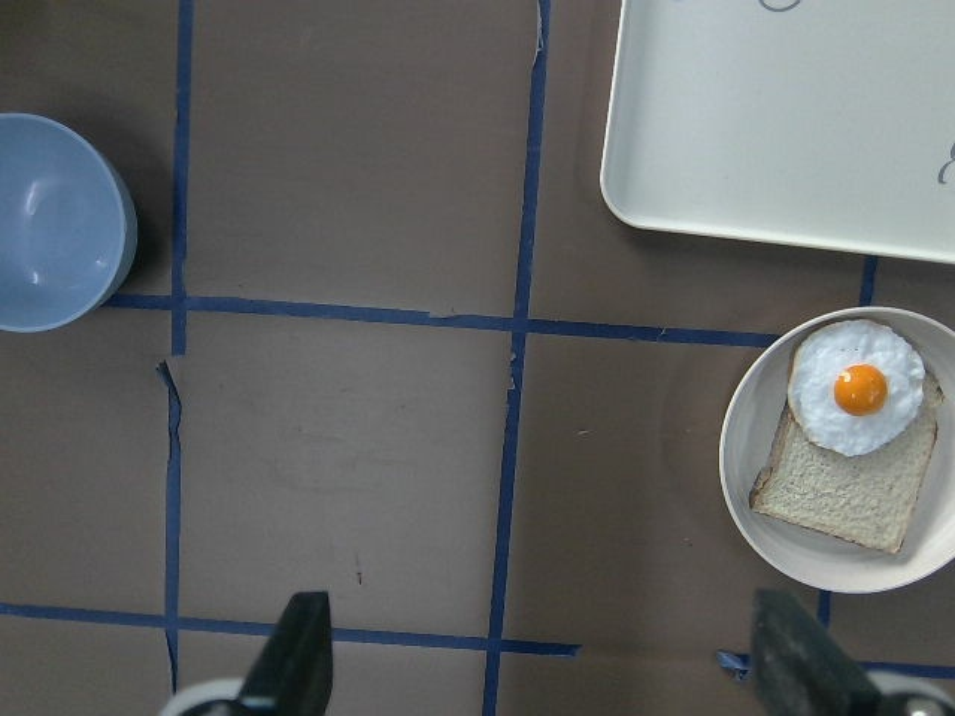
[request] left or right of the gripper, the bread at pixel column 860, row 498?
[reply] Right, that's it.
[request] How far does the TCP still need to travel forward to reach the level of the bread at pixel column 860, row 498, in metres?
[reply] About 0.314 m.
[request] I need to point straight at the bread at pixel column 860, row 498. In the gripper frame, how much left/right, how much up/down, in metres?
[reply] It's 0.248 m right and 0.074 m down in the gripper's frame.
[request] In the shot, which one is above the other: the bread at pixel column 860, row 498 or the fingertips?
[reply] In the shot, the bread at pixel column 860, row 498 is above the fingertips.
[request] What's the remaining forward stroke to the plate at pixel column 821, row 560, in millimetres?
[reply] The plate at pixel column 821, row 560: 317 mm.
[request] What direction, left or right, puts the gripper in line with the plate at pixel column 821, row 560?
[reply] Right!
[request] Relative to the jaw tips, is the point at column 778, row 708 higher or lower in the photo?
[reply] In the photo, the point at column 778, row 708 appears lower than the jaw tips.
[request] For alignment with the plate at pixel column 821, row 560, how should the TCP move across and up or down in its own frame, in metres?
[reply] The alignment correction needed for the plate at pixel column 821, row 560 in the gripper frame is 0.225 m right and 0.120 m down.
